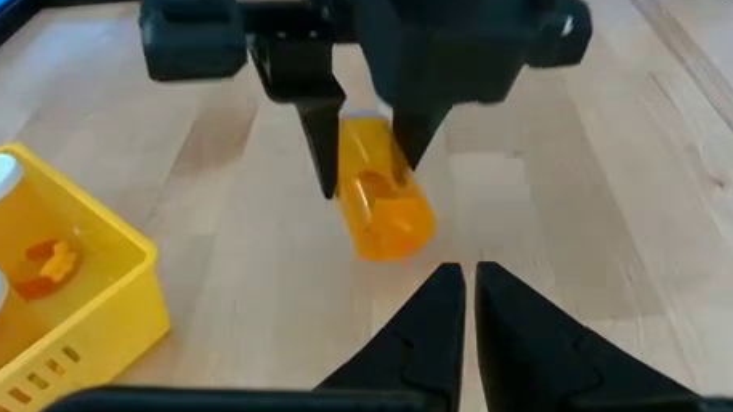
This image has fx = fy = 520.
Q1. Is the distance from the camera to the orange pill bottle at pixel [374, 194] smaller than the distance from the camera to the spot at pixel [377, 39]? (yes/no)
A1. No.

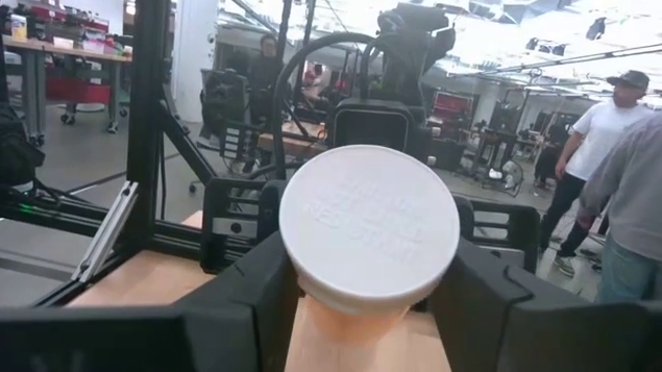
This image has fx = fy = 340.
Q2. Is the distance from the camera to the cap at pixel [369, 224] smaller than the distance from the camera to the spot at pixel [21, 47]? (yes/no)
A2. Yes.

